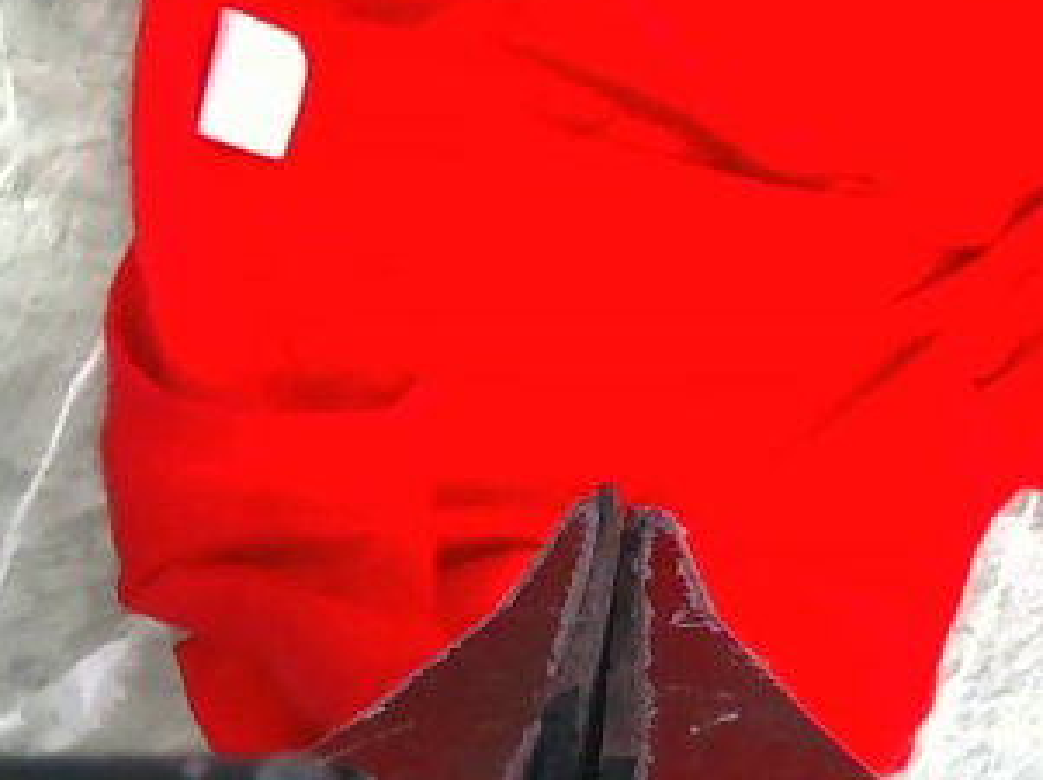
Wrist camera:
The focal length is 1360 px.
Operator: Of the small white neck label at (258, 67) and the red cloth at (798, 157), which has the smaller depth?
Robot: small white neck label
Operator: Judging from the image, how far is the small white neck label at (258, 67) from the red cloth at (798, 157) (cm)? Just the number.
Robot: 14.9
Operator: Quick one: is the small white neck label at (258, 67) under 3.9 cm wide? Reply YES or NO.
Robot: YES
